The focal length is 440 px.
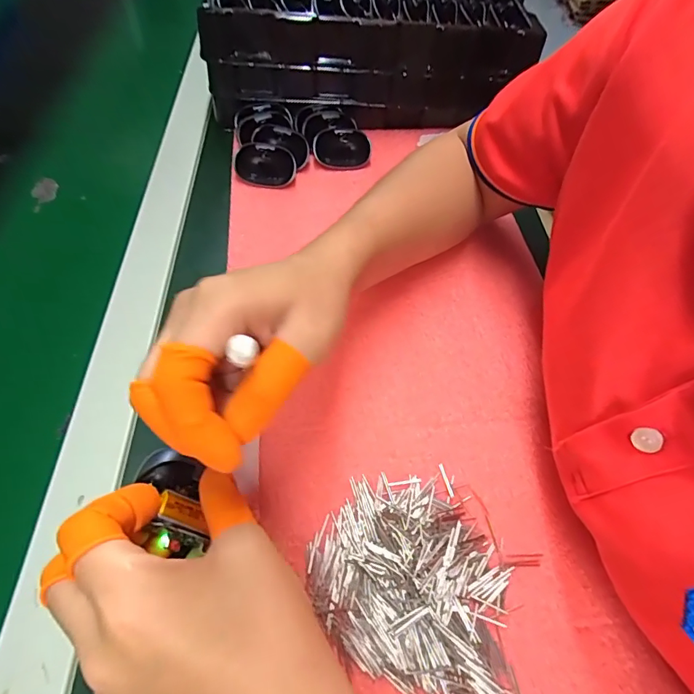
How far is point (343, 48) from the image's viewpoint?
43.6 centimetres

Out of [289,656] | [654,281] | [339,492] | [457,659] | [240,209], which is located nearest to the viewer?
[289,656]

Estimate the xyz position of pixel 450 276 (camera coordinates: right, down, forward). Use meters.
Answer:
(0.089, -0.061, 0.378)

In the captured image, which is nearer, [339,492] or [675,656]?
[675,656]

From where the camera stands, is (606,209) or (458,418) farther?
(458,418)

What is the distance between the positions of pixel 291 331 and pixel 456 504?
159 mm

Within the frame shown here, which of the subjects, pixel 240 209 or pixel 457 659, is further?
pixel 240 209

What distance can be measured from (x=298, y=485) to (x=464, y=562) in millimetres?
107

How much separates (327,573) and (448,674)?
0.077 meters

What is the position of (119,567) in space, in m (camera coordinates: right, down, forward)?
(-0.084, 0.081, 0.161)

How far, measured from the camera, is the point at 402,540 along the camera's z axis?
0.254m

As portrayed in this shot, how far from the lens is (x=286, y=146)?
1.412ft

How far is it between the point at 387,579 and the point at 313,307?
0.157 m

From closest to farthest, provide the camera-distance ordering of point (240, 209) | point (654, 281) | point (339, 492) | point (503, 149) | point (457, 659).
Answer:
point (654, 281), point (457, 659), point (339, 492), point (503, 149), point (240, 209)

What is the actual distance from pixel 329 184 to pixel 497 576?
367mm

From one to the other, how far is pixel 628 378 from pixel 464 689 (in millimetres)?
174

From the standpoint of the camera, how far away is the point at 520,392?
1.049 feet

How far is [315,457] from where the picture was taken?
28.1 cm

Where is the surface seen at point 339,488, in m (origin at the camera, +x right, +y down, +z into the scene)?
(-0.005, 0.088, 0.272)

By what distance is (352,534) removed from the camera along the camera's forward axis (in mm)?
256

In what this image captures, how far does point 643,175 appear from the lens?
0.210 m

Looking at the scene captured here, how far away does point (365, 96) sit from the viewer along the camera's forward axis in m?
0.466

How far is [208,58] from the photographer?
1.416 feet
